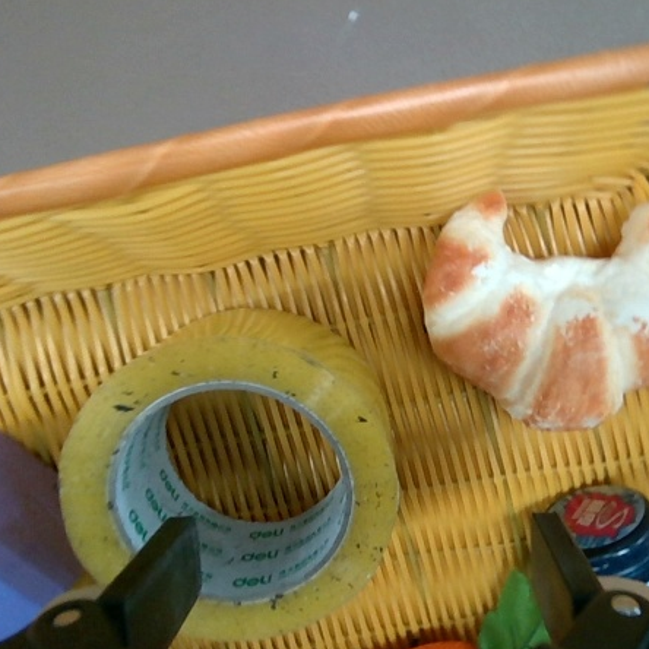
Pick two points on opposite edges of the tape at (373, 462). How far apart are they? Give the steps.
Real span ≈ 11.2 cm
Edges: (63, 514), (393, 443)
Span in pixels = √((393 - 63)² + (514 - 443)²) = 338 px
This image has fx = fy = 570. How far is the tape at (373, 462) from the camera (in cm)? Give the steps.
Distance from the camera = focal length × real span / span in pixels = 570 × 11.2 / 338 = 18.9 cm
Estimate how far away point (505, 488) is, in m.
0.246
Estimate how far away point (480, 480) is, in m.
0.244
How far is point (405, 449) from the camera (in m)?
0.241
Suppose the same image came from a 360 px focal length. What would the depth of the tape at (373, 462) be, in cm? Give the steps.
Distance from the camera = focal length × real span / span in pixels = 360 × 11.2 / 338 = 11.9 cm
